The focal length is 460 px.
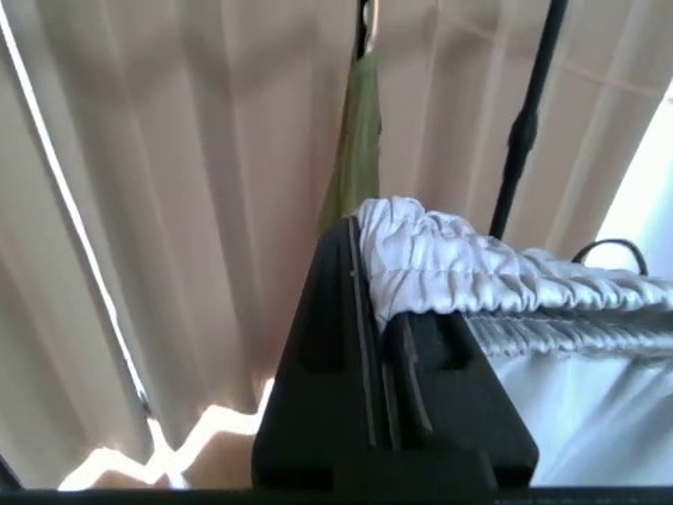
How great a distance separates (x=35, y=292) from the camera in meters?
0.620

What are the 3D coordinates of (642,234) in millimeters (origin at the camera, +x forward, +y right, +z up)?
(1327, 886, 51)

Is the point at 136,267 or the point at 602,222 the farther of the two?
the point at 602,222

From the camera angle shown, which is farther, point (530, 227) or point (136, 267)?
point (530, 227)

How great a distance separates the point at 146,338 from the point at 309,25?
1.779ft

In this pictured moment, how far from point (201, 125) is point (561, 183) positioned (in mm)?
806

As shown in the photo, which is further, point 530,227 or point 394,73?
point 530,227

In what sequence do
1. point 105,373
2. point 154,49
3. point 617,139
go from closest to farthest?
point 154,49 → point 105,373 → point 617,139

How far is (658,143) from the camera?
1096mm

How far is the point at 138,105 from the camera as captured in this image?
0.554 metres

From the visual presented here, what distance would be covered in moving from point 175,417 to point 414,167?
66.2 cm

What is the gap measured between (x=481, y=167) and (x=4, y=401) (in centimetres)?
91.4

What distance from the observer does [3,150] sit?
0.513 meters

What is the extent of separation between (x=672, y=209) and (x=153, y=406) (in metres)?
1.398

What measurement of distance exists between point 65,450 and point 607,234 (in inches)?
53.60

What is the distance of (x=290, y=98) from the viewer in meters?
0.642

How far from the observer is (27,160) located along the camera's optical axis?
0.529 m

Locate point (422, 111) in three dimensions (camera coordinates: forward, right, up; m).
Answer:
(0.759, 0.142, 0.234)

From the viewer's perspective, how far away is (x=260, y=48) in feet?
1.912

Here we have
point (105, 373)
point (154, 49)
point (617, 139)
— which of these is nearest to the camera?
point (154, 49)

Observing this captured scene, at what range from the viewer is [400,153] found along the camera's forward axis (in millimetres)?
789

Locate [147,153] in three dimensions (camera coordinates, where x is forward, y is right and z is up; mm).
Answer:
(590, -245, 129)

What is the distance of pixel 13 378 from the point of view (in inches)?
27.09
